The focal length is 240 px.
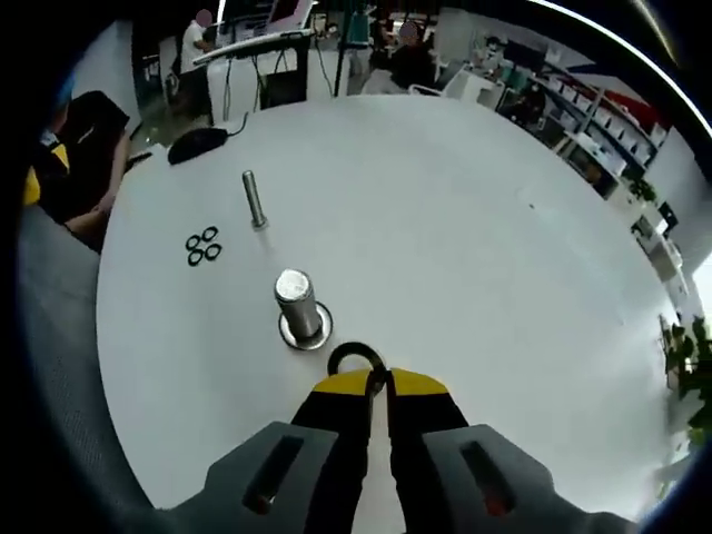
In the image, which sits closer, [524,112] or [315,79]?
[315,79]

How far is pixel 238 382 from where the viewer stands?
0.413 ft

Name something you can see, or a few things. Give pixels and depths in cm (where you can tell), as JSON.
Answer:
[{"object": "thick stud", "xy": [297, 298], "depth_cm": 10.1}, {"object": "washer", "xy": [354, 358]}, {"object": "slim stud", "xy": [255, 200], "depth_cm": 17.6}, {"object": "table", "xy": [478, 245], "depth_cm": 23.4}]

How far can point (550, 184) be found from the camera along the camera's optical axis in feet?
1.309

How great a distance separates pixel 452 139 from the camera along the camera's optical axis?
0.395 meters

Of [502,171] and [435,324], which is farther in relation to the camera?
[502,171]

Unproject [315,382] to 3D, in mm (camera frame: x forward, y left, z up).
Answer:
(138, 39, -76)

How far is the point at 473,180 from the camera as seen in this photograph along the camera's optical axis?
1.024 ft

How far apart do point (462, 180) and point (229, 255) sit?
0.304 meters

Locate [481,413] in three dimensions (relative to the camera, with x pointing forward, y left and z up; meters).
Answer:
(0.137, -0.080, -0.110)

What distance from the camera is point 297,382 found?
0.445ft

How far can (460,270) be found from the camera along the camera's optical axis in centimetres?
20.9

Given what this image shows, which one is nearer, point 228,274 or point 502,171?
point 228,274

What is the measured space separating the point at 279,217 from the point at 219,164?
0.164 m

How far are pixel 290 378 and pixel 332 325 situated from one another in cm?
4.7

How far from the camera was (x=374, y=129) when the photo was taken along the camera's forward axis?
1.183 feet

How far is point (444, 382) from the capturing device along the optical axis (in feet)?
0.490

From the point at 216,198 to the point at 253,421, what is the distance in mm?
230
